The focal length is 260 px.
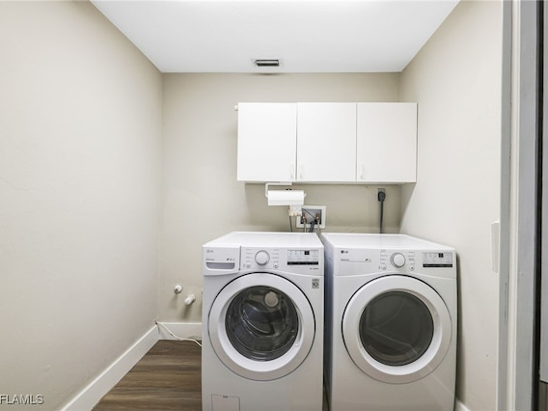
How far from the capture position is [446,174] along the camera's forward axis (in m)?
1.47

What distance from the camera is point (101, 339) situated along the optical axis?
1.59 m

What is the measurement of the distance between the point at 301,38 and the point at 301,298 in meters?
1.62

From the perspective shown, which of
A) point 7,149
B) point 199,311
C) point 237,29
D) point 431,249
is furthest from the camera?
point 199,311

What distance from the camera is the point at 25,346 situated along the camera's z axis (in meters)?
1.15

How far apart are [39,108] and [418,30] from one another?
209 cm

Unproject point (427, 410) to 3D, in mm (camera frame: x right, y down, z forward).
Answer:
(806, 1070, 1312)

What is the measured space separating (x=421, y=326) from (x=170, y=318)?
6.34 ft

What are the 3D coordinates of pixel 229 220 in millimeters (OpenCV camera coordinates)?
(-378, 129, 2239)

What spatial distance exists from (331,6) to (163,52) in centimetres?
125

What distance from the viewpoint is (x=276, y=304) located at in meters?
1.51

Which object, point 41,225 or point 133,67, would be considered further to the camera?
point 133,67

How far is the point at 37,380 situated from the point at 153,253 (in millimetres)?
1066

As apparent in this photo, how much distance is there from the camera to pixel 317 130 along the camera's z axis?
1.85 m

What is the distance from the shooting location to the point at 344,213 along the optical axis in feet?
7.15

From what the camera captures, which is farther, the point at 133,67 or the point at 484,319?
the point at 133,67

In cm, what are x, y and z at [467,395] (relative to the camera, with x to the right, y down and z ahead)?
(99, 97, 128)

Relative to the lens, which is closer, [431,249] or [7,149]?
[7,149]

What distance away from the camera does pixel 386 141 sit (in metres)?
1.82

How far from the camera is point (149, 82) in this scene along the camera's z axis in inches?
81.7

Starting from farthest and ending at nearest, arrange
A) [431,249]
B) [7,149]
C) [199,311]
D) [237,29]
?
[199,311]
[237,29]
[431,249]
[7,149]

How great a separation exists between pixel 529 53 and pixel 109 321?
2129 mm

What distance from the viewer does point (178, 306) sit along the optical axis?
2.26 metres
